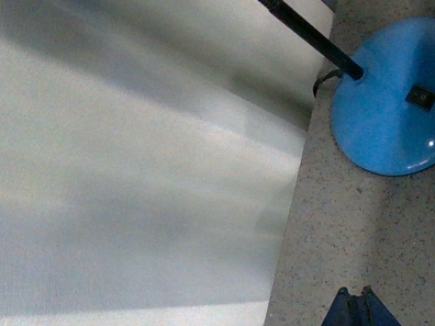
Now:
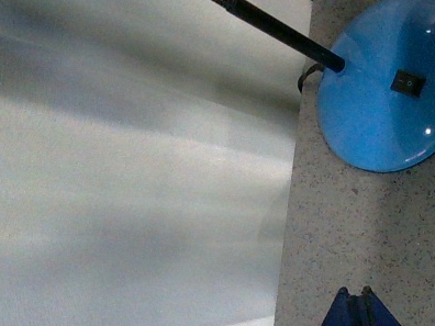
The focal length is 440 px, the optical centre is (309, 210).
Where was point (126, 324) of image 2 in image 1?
[139, 290]
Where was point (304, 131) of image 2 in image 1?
[316, 130]
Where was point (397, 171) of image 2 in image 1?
[400, 176]
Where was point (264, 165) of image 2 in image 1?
[275, 157]
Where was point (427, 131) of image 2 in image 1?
[431, 142]
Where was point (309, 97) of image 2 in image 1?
[322, 100]
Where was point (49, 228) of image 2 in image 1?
[73, 193]
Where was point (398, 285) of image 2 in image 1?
[392, 279]
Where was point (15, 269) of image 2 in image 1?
[43, 226]
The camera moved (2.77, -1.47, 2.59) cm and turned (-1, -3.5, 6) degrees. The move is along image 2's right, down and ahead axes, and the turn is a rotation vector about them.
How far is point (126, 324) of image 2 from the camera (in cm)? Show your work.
Same point in image 1: (139, 290)
Lens distortion: small
Without the rotation = (139, 290) rotated by (1, 3.5, -6) degrees = (178, 296)
Shift in x = 178 - 126 = 52 px
Pixels from centre = 178 - 309 = -131 px
Depth = (focal length · move right - pixels from centre · move ahead) / shift = (440 · 2.77 - (-131) · 2.59) / 52 = (1218.8 - (-339.29)) / 52 = 1558.09 / 52 = 30.0 cm
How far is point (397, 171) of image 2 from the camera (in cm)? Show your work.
Same point in image 1: (400, 176)
Lens distortion: small
Without the rotation = (400, 176) rotated by (1, 3.5, -6) degrees = (424, 157)
Shift in x = 424 - 397 = 27 px
Pixels from centre = 424 - 309 = 115 px
Depth = (focal length · move right - pixels from centre · move ahead) / shift = (440 · 2.77 - 115 · 2.59) / 27 = (1218.8 - 297.85) / 27 = 920.95 / 27 = 34.1 cm
